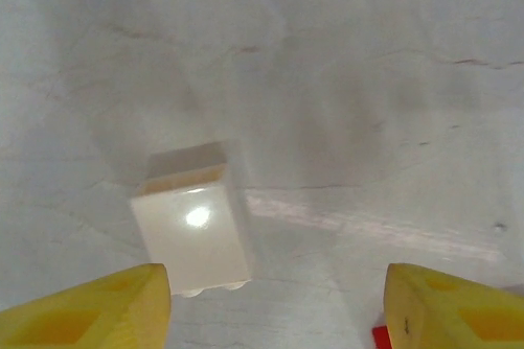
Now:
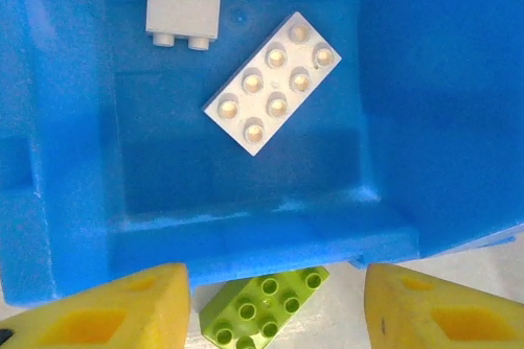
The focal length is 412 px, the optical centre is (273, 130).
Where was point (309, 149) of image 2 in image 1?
out of view
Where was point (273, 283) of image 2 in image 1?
out of view
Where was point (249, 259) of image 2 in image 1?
out of view
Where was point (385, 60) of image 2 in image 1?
out of view
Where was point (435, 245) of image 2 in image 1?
out of view
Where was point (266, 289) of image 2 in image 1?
out of view
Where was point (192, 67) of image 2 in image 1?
out of view
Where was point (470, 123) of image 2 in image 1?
out of view
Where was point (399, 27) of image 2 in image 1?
out of view
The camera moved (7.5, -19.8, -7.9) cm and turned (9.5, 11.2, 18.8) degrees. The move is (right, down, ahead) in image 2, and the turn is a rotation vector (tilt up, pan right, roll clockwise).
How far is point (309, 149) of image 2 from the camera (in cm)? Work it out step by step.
Match in image 1: out of view, so can't triangulate
Depth ≈ 21.8 cm
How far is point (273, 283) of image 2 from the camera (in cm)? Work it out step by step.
Match in image 1: out of view, so can't triangulate
Depth ≈ 20.2 cm
